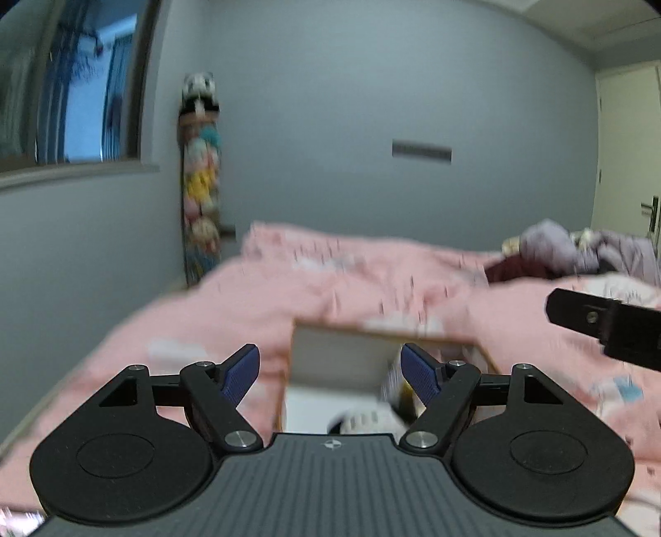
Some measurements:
**Question:** how far away is pixel x=143, y=136 from pixel x=288, y=136
(Unit: feet) Tell me briefly.
**Answer:** Roughly 3.1 ft in a straight line.

**Question:** For this photo, is pixel x=143, y=136 or pixel x=248, y=357 closer to the camera? Tell me briefly.
**Answer:** Pixel x=248, y=357 is in front.

**Question:** So how far away from us is pixel x=513, y=207 in this picture? (Unit: feet) Tell me briefly.
**Answer:** I'd say 6.5 ft.

**Question:** For this image, determine the depth of pixel x=510, y=187. (Unit: feet) Tell me briefly.
**Answer:** Pixel x=510, y=187 sits about 6.3 ft away.

**Question:** Could you estimate how far pixel x=291, y=255 is from the camera? (Unit: feet) Tell me briefly.
**Answer:** 3.3 ft or so.

**Question:** How far does pixel x=477, y=225 lie from the point of view of this shot? (Unit: feet) Tell me briefly.
**Answer:** Close to 6.7 ft.

**Question:** distance from camera to pixel x=288, y=136? (Unit: feet) Tell me briefly.
**Answer:** That's 6.3 ft.

**Question:** How far are pixel x=513, y=207 and pixel x=510, y=187 from each other? (Unit: feet) Tell me briefly.
**Answer:** About 0.5 ft apart.

